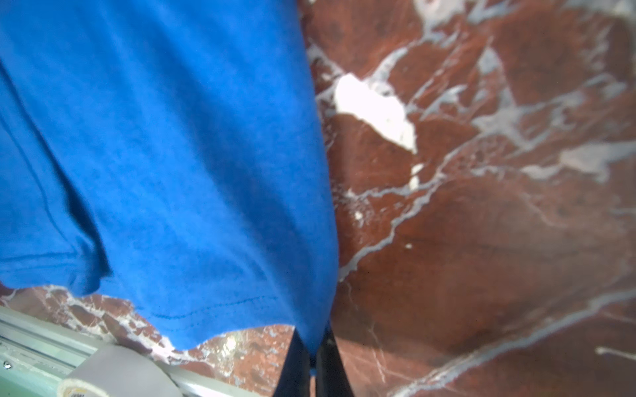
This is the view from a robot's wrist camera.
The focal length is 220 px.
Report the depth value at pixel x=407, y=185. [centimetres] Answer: 6.7 centimetres.
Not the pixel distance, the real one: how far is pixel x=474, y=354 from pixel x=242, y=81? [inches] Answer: 4.7 inches.
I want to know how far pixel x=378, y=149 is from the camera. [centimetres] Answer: 6.5 centimetres.
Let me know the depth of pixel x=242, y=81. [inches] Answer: 2.5 inches.
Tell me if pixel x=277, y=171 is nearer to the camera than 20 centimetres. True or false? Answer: True.
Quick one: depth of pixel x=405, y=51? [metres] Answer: 0.055 metres.
